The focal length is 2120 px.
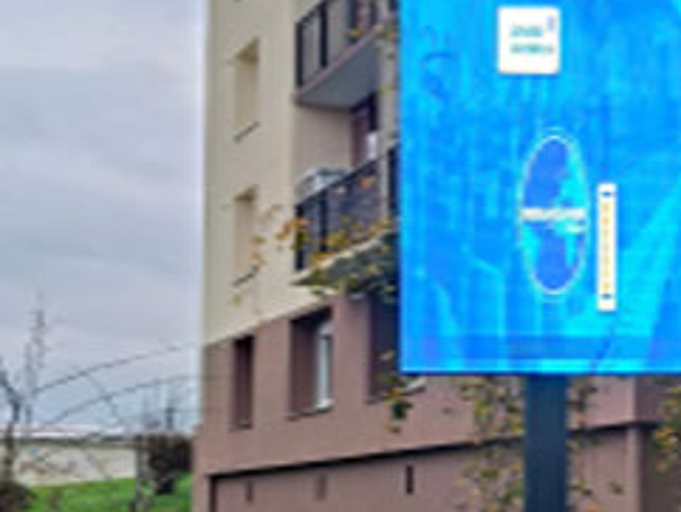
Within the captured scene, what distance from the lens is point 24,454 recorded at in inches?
346

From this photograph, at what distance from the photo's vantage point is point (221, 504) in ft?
105

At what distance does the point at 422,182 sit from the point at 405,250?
0.31 m

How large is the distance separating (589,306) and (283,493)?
793 inches

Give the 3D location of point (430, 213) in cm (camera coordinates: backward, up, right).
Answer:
(-881, 18, 38)

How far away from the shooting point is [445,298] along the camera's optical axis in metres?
8.74

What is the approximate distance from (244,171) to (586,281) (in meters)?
22.1

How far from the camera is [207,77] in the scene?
33.1m

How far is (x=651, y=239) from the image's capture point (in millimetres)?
8815

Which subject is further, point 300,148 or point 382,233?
point 300,148

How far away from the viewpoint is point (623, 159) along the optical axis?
8831 mm

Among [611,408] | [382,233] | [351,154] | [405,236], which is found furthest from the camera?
[351,154]

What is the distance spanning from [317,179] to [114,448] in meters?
18.1

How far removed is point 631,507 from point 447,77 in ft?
31.2

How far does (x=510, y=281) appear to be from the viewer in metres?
8.76

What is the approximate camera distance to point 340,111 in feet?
91.5

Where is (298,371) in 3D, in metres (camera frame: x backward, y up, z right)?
(-28.00, -1.53, -0.55)

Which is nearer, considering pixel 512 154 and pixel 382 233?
pixel 512 154

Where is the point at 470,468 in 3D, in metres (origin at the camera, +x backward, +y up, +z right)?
(-12.93, -1.30, 0.79)

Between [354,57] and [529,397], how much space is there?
53.4 ft

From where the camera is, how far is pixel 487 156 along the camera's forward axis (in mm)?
8832

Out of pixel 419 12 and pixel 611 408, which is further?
pixel 611 408

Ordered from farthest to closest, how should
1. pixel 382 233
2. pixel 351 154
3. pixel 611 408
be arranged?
pixel 351 154 → pixel 611 408 → pixel 382 233
